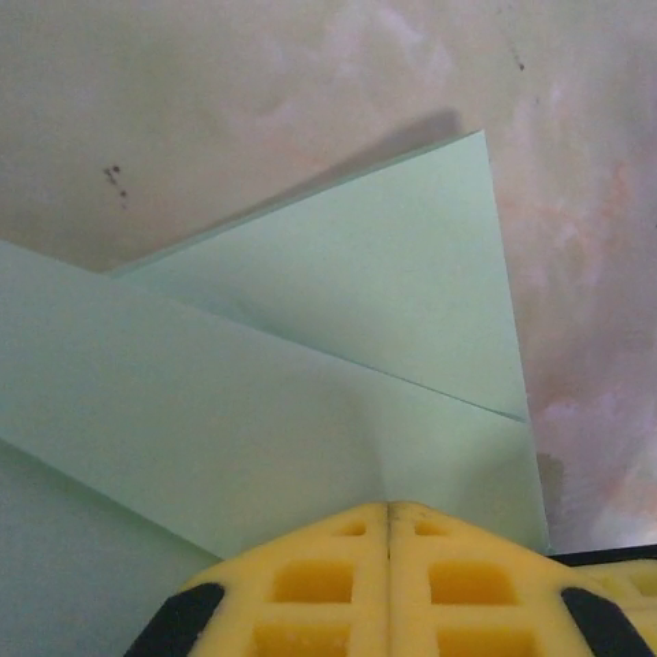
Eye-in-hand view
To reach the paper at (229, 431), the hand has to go left.
